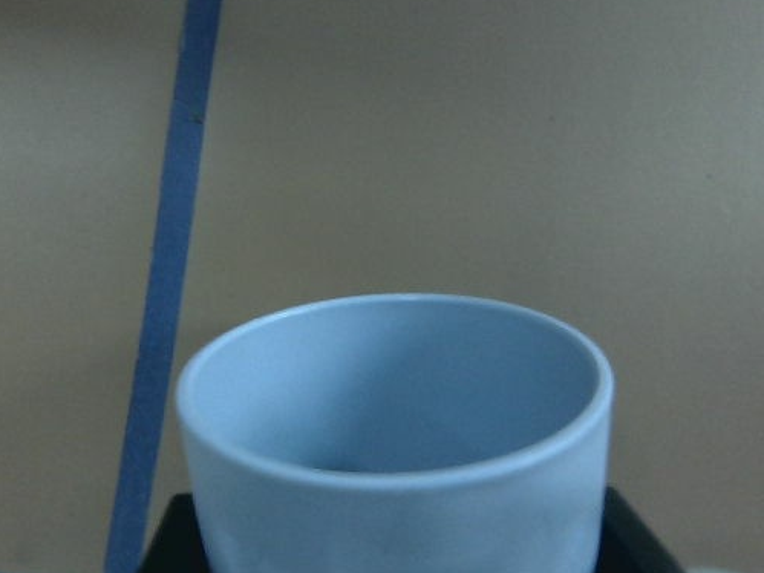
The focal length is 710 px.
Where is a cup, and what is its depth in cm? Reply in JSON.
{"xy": [398, 451], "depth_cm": 17.1}
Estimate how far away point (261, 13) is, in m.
0.20
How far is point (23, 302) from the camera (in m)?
0.20
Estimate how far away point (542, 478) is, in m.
0.12
